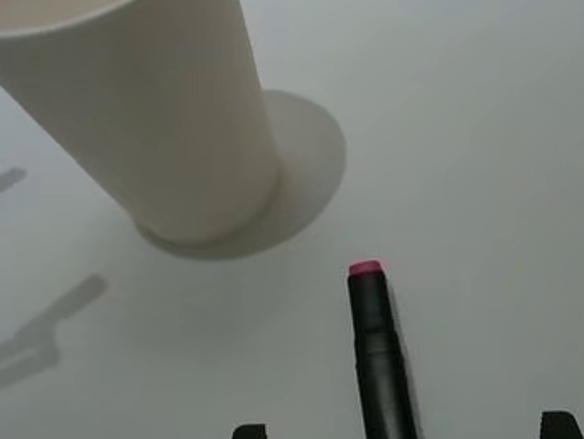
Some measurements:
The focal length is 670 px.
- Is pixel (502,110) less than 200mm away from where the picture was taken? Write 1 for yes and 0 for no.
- 0
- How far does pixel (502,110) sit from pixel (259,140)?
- It comes to 108mm.
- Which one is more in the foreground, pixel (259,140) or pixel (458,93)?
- Closer: pixel (259,140)
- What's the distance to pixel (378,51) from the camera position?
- Maybe 318mm.
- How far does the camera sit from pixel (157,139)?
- Its depth is about 214mm.
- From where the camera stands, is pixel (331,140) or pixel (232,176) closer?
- I'd say pixel (232,176).
